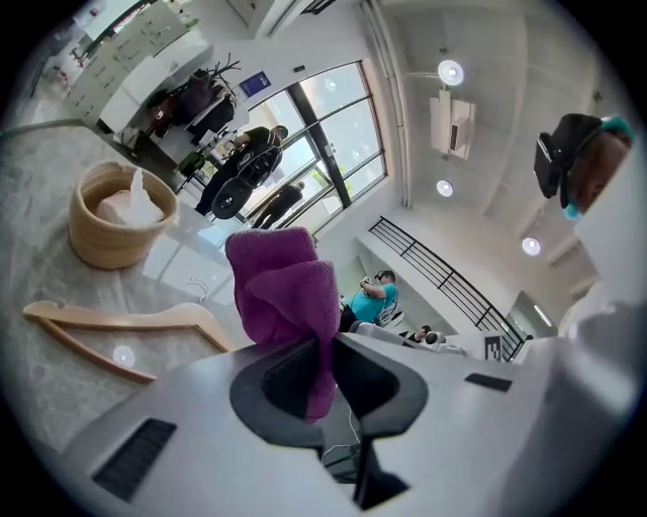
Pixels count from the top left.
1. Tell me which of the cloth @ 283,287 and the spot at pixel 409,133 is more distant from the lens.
the spot at pixel 409,133
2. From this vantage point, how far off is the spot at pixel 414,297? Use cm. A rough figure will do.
about 426 cm
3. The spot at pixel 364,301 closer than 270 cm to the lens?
yes
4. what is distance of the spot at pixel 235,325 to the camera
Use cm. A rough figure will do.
about 31 cm
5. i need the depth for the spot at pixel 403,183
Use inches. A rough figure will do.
about 186 in
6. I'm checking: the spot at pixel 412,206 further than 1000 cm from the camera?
no
